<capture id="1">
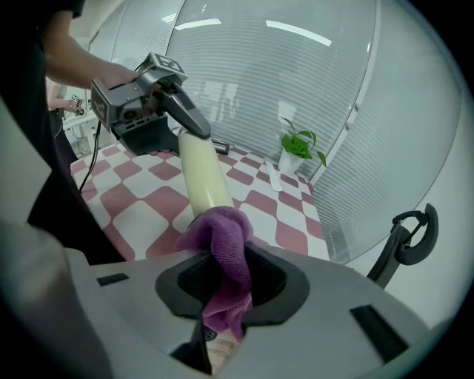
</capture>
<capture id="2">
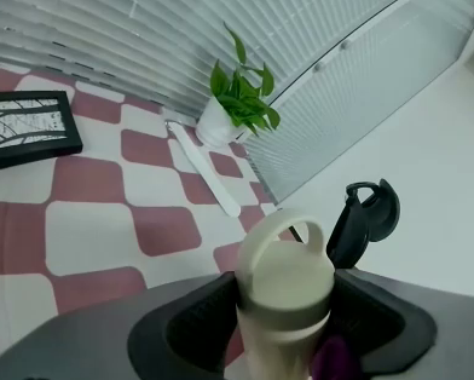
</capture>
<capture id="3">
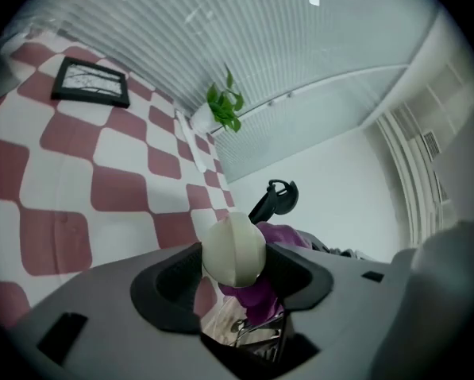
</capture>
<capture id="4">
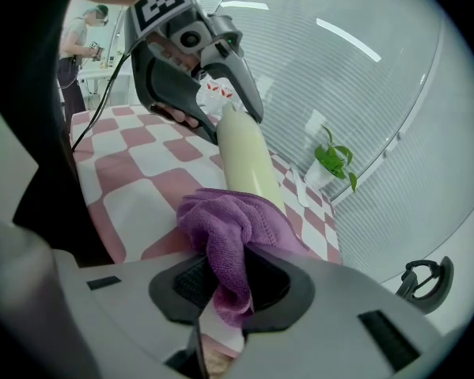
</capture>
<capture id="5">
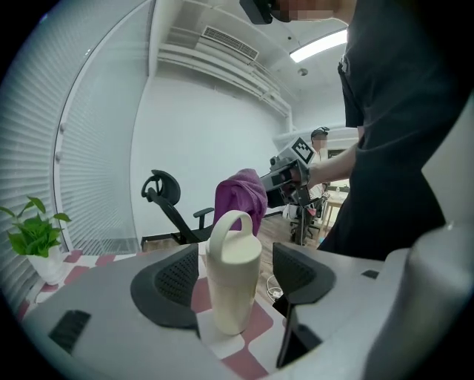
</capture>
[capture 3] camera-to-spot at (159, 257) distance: 7.1 cm.
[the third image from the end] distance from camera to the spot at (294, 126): 84.2 cm.
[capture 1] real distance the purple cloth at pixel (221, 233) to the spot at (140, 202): 20.2 cm.
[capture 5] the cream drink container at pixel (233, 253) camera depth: 8.5 cm.
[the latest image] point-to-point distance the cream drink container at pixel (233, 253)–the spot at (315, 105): 349.9 cm.
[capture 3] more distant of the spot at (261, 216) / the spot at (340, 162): The spot at (340, 162).
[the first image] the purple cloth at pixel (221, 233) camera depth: 8.5 cm.
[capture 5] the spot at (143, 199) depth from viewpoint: 118.9 cm.
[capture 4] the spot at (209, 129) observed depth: 13.9 cm.
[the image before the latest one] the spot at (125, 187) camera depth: 12.9 cm.
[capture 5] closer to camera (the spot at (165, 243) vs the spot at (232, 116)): The spot at (165, 243).
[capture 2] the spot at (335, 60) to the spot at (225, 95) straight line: 42.2 cm.
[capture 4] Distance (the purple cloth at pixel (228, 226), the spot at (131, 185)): 15.2 cm.
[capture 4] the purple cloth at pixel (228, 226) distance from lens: 9.6 cm.
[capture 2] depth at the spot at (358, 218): 44.9 cm.
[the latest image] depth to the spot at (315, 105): 206.9 cm.
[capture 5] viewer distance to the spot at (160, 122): 122.6 cm.
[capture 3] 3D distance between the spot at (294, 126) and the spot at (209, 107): 78.8 cm.
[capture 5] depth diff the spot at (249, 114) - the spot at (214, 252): 221.3 cm.
